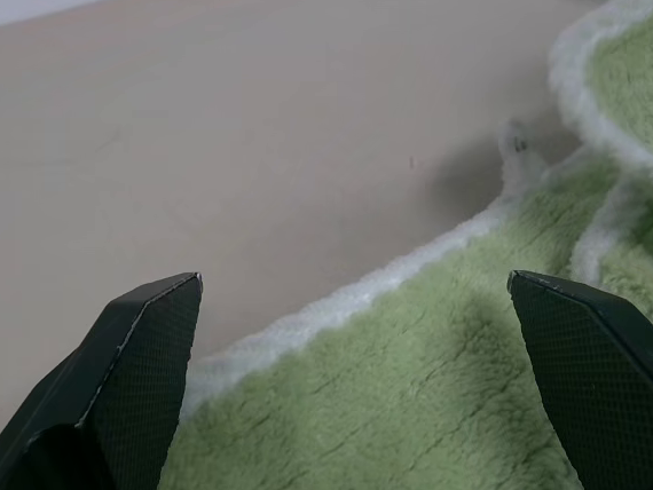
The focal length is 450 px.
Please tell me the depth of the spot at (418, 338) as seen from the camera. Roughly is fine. 11 centimetres.
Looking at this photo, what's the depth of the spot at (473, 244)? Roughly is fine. 13 centimetres.
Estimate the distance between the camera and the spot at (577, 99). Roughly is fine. 10 centimetres.
